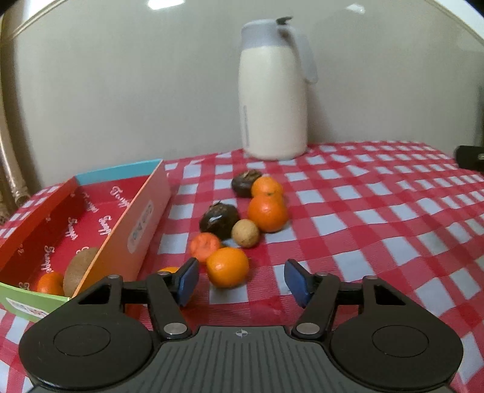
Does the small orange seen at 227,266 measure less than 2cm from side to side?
No.
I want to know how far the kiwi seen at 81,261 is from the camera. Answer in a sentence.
The kiwi seen at 81,261 has a depth from the camera of 13.7cm.
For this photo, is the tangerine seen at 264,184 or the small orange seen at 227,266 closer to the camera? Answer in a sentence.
Of the tangerine seen at 264,184 and the small orange seen at 227,266, the one in front from the camera's view is the small orange.
